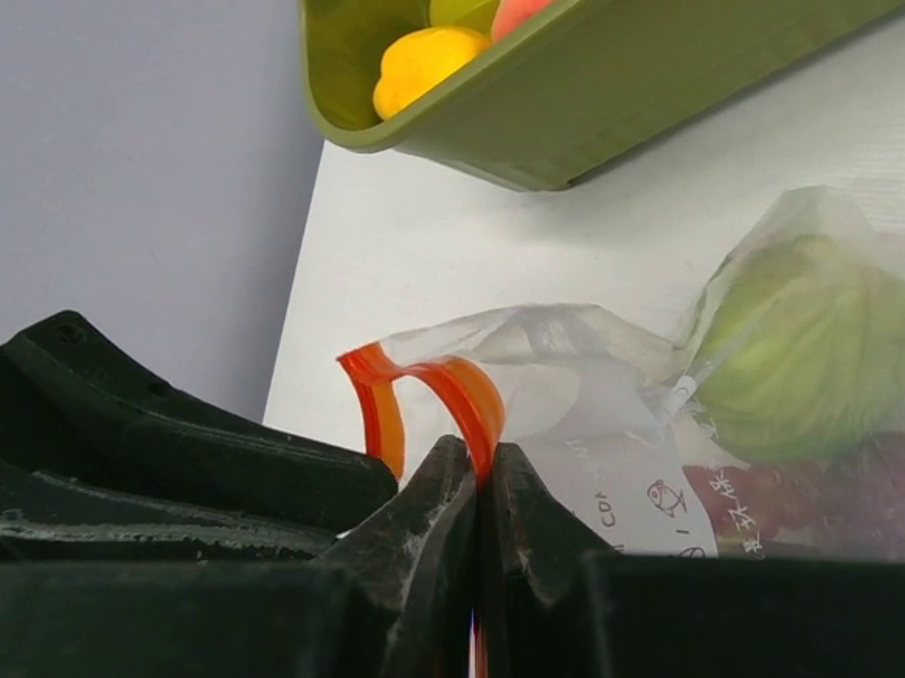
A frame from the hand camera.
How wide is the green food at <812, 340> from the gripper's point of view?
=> 89 mm
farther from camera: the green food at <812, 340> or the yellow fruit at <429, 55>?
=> the yellow fruit
